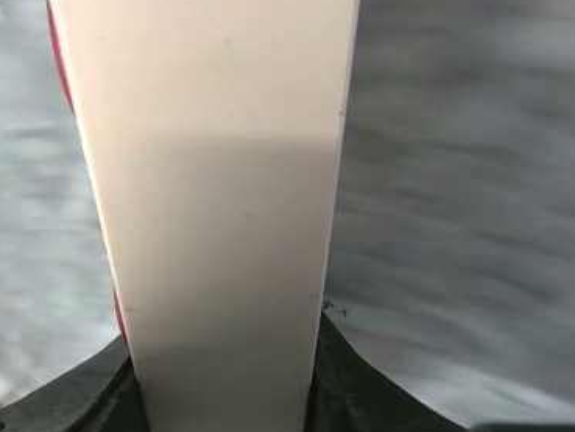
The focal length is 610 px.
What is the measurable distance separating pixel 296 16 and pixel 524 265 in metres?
0.077

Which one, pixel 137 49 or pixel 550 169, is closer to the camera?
pixel 137 49

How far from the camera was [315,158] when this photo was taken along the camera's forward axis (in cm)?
7.2

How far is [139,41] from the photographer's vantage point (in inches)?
2.43

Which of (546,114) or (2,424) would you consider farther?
(546,114)

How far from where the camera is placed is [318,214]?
7.8 centimetres

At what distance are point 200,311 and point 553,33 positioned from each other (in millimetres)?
65

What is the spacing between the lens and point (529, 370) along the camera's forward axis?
13.3 centimetres

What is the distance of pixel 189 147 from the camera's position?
70 millimetres

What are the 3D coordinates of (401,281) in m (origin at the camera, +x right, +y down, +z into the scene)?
(0.024, 0.014, 0.134)

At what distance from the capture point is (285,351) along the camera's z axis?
96 millimetres

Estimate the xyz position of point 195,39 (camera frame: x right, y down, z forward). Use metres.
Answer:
(-0.009, -0.018, 0.062)

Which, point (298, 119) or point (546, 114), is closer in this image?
point (298, 119)

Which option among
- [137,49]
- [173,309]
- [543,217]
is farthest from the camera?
[543,217]

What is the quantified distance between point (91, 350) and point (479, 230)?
16.7cm

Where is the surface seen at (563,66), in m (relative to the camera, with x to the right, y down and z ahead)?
(0.040, -0.022, 0.092)

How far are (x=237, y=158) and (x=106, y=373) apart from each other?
0.151 ft

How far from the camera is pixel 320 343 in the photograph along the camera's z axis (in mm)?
113

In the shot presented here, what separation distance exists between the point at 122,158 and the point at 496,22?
5.9 centimetres

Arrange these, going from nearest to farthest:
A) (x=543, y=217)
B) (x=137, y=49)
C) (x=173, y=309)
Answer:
1. (x=137, y=49)
2. (x=173, y=309)
3. (x=543, y=217)

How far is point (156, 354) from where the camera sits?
0.310 ft

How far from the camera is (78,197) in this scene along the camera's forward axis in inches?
6.69

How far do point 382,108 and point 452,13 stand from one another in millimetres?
21
